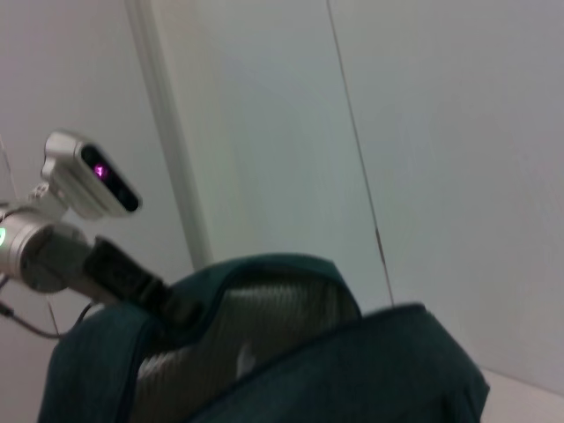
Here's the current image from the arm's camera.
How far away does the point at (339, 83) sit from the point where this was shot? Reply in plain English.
It's about 0.649 m away.
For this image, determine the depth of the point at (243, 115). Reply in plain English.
About 0.924 m.
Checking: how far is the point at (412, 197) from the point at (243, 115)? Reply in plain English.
Roughly 0.425 m.
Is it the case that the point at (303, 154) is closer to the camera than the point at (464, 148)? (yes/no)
No.
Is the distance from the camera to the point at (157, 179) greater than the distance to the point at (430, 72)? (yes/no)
Yes.
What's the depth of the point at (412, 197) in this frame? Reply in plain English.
Maybe 0.591 m.
